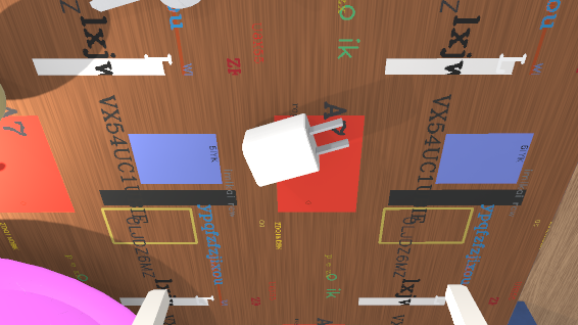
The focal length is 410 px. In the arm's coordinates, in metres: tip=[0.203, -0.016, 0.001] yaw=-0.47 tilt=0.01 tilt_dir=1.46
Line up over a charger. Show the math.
Charger: pixel (287, 148)
Where the gripper would land: (305, 174)
Offset right in the image ≈ -0.009 m
Offset up in the image ≈ 0.017 m
Image right, in the arm's axes = (cos(yaw), sin(yaw)) = (cos(-0.47), sin(-0.47)) = (0.892, -0.453)
Image up, in the arm's axes = (-sin(yaw), cos(yaw)) = (0.453, 0.892)
Move = offset right · image right + offset up · image up = -0.009 · (0.892, -0.453) + 0.017 · (0.453, 0.892) = (0.000, 0.019) m
Goal = tip + move = (0.203, -0.016) + (0.000, 0.019) = (0.203, 0.003) m
Length of the move = √(0.000² + 0.019²) = 0.019 m
Lined up already (within 0.02 m)? 0.019 < 0.02, so yes
